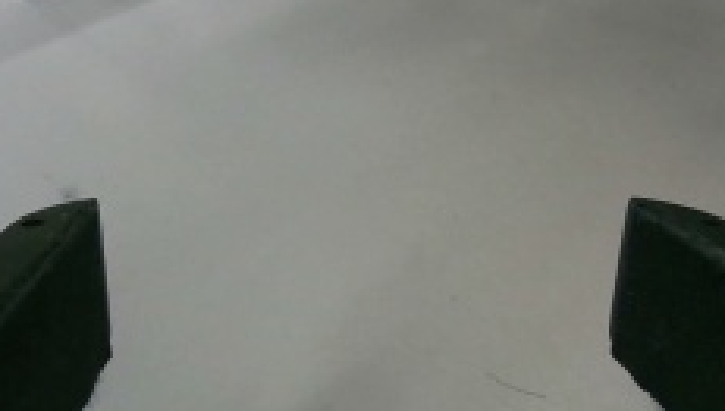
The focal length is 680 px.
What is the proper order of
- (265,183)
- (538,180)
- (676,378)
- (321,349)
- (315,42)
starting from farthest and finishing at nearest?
1. (315,42)
2. (538,180)
3. (265,183)
4. (321,349)
5. (676,378)

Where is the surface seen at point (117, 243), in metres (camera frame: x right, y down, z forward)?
(-0.065, 0.010, 0.177)

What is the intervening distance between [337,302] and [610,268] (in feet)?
0.268

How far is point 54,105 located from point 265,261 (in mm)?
89

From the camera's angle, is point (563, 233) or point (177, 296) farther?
point (563, 233)

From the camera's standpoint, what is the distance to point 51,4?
0.242 m

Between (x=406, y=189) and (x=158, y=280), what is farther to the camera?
(x=406, y=189)

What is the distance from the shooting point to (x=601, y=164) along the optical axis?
0.233 metres

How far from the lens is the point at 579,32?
288 mm

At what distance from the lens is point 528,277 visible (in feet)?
0.636

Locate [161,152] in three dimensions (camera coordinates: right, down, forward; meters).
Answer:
(-0.061, -0.016, 0.202)

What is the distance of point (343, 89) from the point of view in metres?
0.237

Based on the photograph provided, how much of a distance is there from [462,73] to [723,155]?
0.095 m

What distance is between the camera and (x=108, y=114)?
0.209 meters

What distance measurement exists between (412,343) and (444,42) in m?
0.137

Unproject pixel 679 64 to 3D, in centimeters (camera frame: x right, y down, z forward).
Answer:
(12.7, -5.7, 28.4)

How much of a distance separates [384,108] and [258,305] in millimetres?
91

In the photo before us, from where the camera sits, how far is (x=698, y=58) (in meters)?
0.290

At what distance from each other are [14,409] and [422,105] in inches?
7.43

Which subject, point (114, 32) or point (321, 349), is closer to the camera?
point (321, 349)

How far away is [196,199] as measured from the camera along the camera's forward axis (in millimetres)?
192

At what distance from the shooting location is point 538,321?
185 mm

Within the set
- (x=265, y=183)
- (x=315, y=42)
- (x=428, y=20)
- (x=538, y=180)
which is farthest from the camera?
(x=428, y=20)
